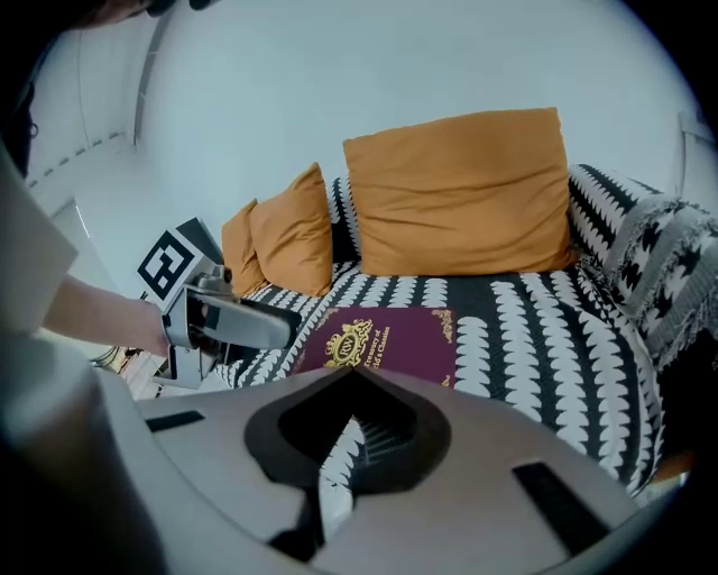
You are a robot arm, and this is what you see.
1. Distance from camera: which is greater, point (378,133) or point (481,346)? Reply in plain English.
Given point (378,133) and point (481,346), the farther one from the lens is point (378,133).
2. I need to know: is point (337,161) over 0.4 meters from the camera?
Yes.
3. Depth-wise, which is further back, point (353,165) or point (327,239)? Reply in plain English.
Of point (353,165) and point (327,239), the one sitting further away is point (327,239).
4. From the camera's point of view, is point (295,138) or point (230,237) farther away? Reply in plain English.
Out of point (230,237) and point (295,138), the one further from the camera is point (230,237).
